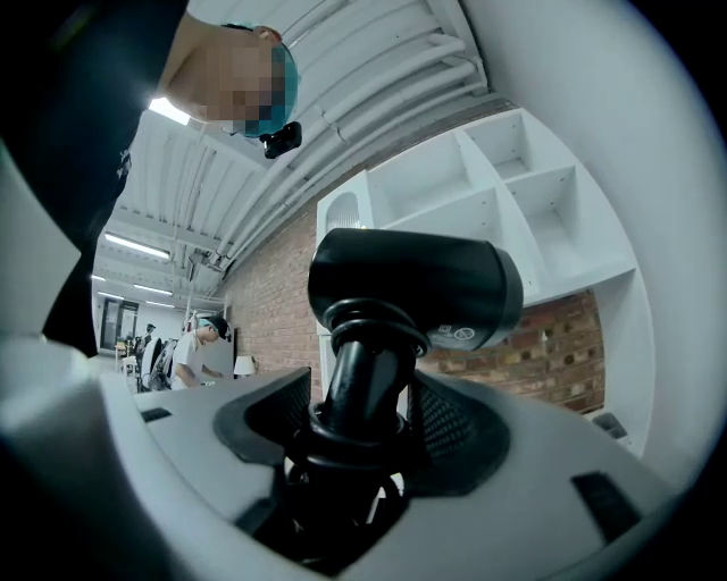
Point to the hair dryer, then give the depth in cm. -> (414,288), 7.9 cm
